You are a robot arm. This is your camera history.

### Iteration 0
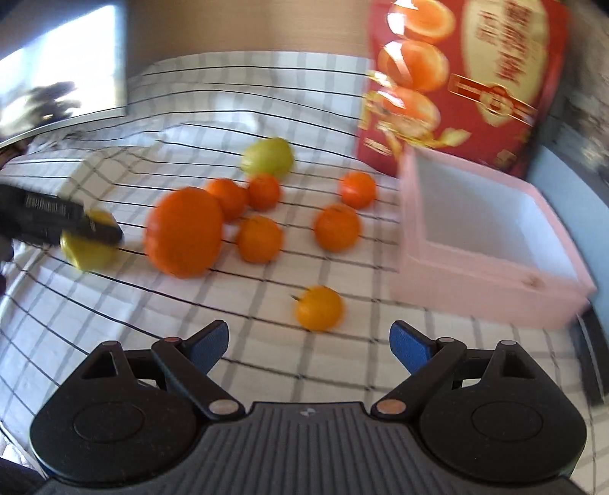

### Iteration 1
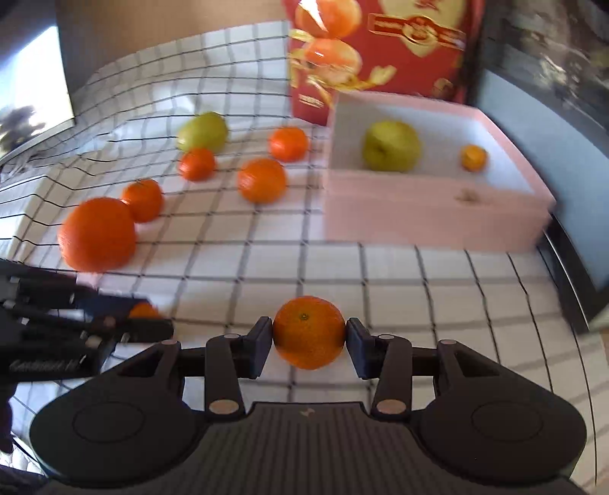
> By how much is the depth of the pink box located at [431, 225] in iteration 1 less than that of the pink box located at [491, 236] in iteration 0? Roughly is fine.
10 cm
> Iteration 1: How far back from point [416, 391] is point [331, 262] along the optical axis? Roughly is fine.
7 cm
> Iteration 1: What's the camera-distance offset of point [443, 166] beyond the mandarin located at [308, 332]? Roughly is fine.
18 cm
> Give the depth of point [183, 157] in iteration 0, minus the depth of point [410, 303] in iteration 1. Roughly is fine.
21 cm
